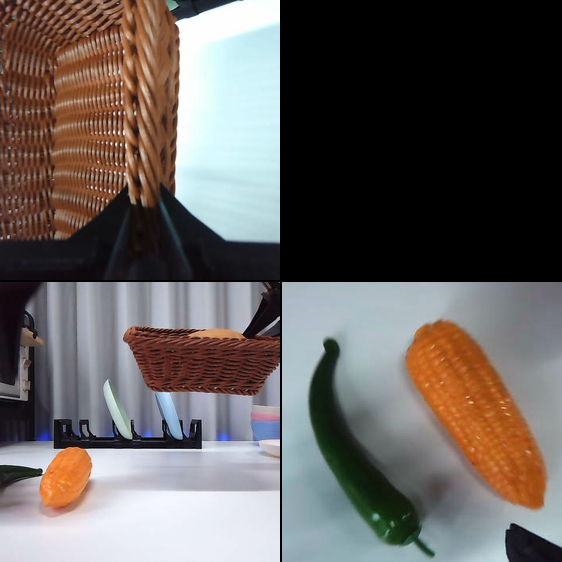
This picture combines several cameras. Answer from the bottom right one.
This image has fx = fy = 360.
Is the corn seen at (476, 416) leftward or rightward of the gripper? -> Pretty sure it's right.
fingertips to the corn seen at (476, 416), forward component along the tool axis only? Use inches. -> I'd say 3.9 in.
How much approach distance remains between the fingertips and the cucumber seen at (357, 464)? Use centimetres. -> 10.6 cm from the fingertips.
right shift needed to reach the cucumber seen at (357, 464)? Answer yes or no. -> no
